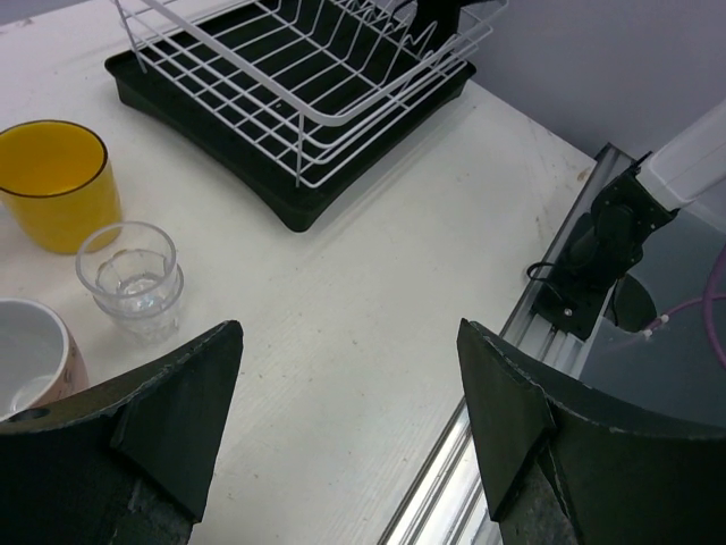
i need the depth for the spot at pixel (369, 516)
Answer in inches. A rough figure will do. Somewhere near 14in.
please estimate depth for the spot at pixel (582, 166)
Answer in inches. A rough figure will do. 27in, roughly.
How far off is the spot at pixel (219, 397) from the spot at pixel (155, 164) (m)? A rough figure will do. Around 0.44m, point to point.
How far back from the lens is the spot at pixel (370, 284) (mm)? I'd estimate 471mm.
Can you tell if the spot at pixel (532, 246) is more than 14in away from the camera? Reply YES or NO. YES
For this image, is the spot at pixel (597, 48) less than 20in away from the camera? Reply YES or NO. NO
